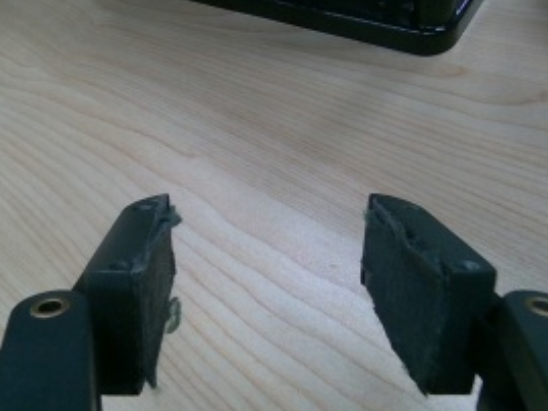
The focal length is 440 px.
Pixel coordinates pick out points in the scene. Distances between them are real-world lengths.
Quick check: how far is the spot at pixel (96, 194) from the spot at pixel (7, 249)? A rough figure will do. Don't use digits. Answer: five centimetres
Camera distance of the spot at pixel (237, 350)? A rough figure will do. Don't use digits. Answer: sixteen centimetres
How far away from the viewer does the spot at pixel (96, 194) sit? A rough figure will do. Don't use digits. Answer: twenty-one centimetres
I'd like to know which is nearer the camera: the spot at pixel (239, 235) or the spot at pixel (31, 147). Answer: the spot at pixel (239, 235)
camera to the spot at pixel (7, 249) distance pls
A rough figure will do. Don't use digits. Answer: twenty-one centimetres
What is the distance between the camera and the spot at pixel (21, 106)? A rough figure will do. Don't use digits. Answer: twenty-six centimetres
